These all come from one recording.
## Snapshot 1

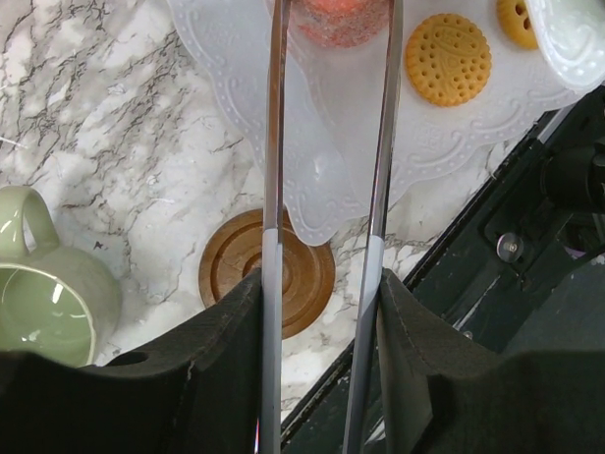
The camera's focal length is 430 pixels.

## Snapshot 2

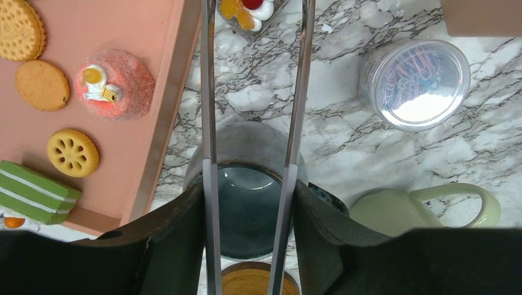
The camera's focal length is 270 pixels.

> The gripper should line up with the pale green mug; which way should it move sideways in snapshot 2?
right
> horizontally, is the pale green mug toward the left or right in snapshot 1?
left
